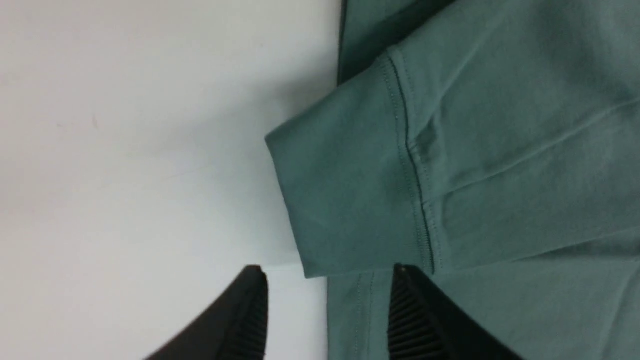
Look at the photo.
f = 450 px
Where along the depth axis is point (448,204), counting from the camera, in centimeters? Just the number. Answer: 20.0
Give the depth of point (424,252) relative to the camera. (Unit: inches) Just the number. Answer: 8.2
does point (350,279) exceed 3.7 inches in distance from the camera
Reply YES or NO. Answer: YES.
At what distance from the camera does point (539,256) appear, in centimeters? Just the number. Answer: 21.4
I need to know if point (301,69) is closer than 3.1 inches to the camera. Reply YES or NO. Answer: NO.
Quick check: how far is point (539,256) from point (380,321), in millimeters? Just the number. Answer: 82
